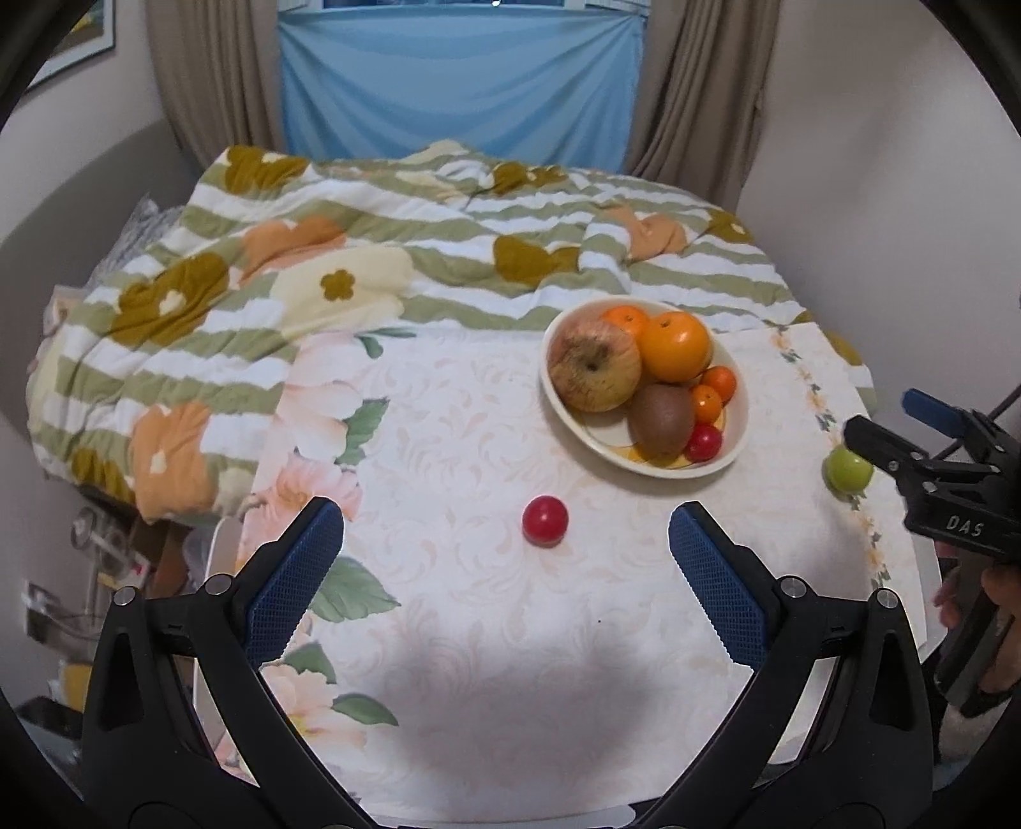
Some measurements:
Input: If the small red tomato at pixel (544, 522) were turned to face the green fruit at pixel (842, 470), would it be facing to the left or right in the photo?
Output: right
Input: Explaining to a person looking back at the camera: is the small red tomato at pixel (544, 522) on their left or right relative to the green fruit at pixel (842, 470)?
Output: right
